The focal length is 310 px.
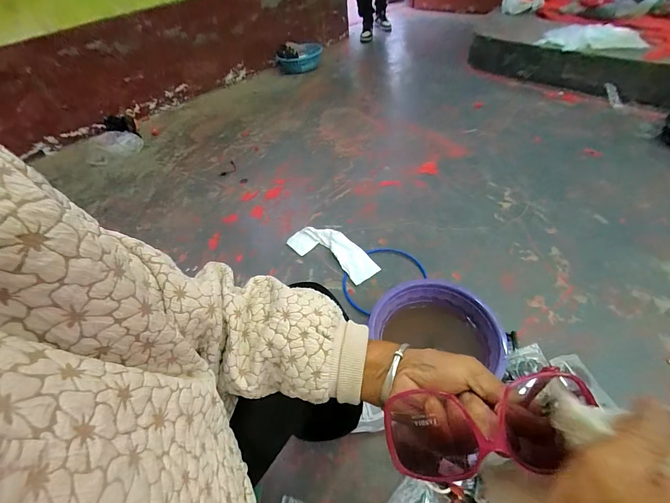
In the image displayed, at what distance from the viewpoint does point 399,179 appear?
1.314m

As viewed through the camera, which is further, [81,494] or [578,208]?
[578,208]

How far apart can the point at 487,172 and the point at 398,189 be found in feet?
1.291

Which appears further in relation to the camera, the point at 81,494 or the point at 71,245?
the point at 71,245

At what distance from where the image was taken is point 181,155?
1.567m

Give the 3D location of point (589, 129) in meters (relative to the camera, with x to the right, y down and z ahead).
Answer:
(1.274, -0.611, 1.533)

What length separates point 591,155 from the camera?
1336 mm

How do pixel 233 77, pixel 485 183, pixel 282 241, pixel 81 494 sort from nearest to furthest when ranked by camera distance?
pixel 81 494 → pixel 282 241 → pixel 485 183 → pixel 233 77

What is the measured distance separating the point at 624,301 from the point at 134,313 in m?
1.101

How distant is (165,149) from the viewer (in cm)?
166.2

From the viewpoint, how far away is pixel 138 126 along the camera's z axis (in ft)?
5.763

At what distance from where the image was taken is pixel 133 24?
157.7 centimetres

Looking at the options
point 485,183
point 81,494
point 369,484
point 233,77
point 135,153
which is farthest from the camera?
point 233,77

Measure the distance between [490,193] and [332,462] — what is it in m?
1.062

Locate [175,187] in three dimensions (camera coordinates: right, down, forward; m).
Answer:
(-0.705, -0.284, 1.359)

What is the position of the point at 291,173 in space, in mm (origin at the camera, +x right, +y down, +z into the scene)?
(-207, -369, 1450)

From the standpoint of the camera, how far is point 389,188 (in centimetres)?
128.4

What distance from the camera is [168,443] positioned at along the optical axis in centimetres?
16.2

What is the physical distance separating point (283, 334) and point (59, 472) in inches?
6.64

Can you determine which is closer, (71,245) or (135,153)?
(71,245)

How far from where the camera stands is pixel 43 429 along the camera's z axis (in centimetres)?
10.7

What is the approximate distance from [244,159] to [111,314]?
155.1 centimetres

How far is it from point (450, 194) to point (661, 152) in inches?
36.93
